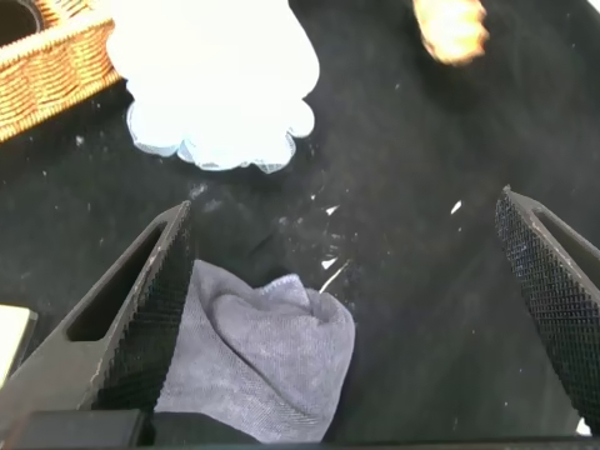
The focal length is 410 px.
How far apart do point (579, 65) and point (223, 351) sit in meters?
0.602

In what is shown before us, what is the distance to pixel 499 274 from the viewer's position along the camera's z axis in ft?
1.196

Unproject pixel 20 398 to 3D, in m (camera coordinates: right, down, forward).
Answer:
(-0.044, 0.028, 0.065)

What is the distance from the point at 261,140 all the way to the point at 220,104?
3.6cm

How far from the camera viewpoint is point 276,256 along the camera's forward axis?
303mm

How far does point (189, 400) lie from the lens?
230 millimetres

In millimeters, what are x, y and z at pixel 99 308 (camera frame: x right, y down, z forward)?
(-40, 17, 82)

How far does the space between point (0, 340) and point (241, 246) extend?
5.86 inches

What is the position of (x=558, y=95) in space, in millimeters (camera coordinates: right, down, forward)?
(326, -163, 494)

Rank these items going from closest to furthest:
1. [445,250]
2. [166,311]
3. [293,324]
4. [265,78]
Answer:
[166,311] < [293,324] < [265,78] < [445,250]

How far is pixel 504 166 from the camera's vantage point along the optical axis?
0.417 meters

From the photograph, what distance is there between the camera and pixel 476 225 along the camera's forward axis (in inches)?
14.82

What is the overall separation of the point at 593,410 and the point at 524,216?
0.046m

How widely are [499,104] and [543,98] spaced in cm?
7.9

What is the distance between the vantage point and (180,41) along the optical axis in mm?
252

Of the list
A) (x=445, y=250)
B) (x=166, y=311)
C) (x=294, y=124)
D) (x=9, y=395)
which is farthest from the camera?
(x=445, y=250)

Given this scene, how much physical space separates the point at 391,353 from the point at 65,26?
1.009 ft

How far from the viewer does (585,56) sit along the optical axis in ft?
1.796

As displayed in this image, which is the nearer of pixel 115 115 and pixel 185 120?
pixel 185 120

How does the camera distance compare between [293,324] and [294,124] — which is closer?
[293,324]

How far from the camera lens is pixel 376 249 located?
0.333 metres

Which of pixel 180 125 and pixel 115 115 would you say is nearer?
pixel 180 125

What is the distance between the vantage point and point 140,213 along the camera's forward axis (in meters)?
0.285
